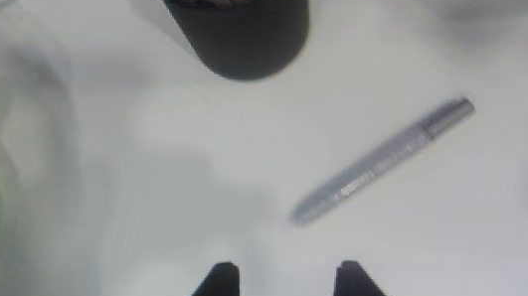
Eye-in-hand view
- is the silver glitter glue pen seen at (385, 159) thinner than 3.6 centimetres across
- Yes
- What's the overall length of the silver glitter glue pen seen at (385, 159)? No need to be exact. Write numbers in words.
- Thirteen centimetres
